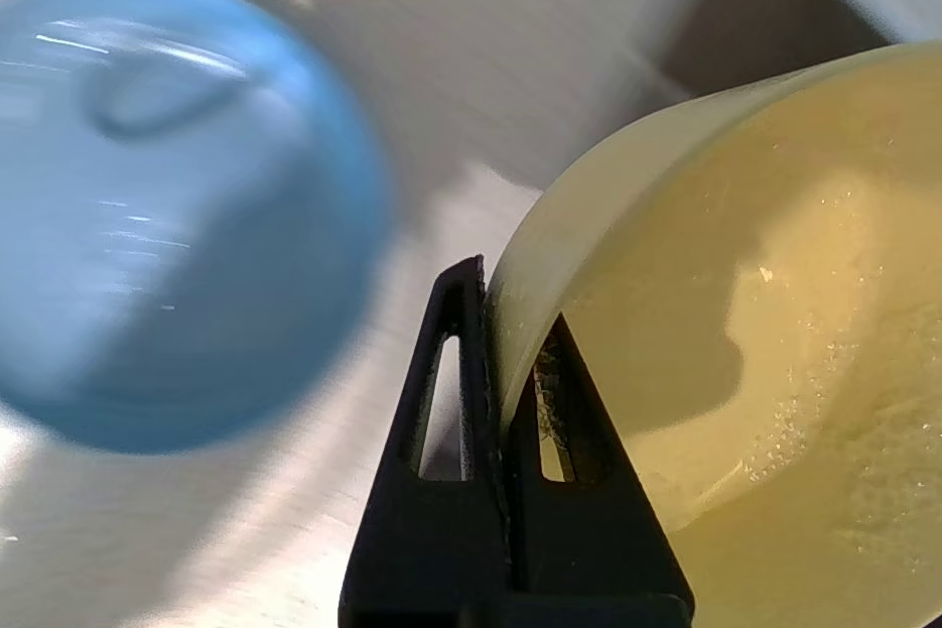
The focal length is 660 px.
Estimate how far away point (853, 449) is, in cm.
16.0
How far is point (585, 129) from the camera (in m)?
0.339
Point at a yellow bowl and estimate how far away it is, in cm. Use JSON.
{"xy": [831, 344], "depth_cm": 16.1}
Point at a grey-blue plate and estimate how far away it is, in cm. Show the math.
Position in the image: (137, 203)
Edges: (19, 411), (256, 7)
Apparent size = √((256 - 19)² + (411 - 7)²) = 468 px
Real size ≈ 20.4 cm
Depth = focal length · real size / apparent size = 660 · 20.4 / 468 = 28.8 cm
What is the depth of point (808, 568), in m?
0.152
